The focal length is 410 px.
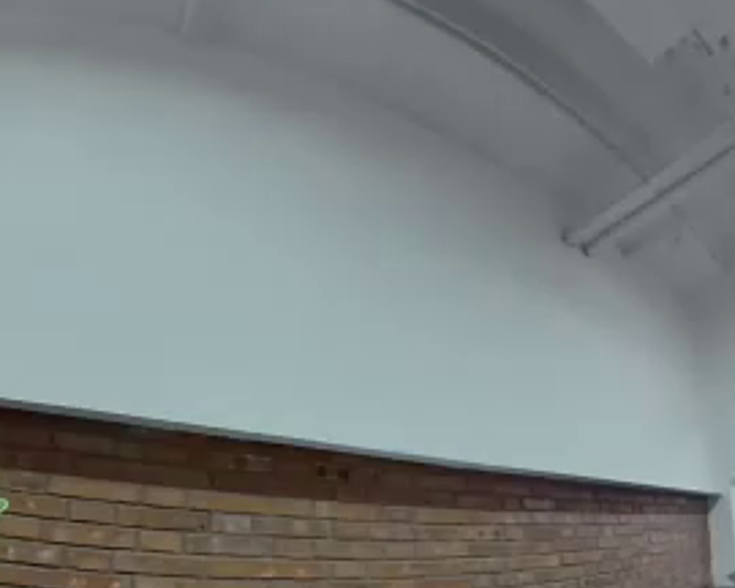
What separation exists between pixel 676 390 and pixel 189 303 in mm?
2932

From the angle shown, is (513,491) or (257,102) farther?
(257,102)

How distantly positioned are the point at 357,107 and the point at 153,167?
3.435ft

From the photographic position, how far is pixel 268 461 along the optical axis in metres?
1.056

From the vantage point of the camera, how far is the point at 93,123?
1.215 meters

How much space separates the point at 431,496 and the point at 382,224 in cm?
99.2

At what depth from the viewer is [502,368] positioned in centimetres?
154.1

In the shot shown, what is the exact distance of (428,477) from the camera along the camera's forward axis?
1297 mm

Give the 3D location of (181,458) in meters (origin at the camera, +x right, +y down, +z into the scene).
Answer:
(-0.489, 0.412, 0.941)

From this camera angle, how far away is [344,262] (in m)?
1.398

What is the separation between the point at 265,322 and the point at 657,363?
8.187ft

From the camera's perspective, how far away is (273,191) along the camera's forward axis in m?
1.411

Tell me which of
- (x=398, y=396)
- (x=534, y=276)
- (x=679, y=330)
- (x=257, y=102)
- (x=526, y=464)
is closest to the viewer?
(x=398, y=396)

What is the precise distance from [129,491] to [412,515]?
87.4 centimetres

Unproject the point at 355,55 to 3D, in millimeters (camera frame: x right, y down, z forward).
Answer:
(-30, -1096, 1909)

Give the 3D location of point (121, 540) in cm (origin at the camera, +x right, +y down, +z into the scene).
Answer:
(-59.9, 56.6, 75.4)

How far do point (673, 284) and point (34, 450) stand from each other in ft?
13.381

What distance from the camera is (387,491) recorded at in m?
1.193

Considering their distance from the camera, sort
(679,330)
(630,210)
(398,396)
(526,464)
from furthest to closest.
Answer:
(679,330) → (630,210) → (526,464) → (398,396)

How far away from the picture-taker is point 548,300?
1960mm

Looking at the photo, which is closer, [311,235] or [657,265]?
[311,235]

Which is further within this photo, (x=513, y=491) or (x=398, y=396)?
(x=513, y=491)

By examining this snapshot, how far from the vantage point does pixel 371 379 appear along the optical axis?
3.966 ft
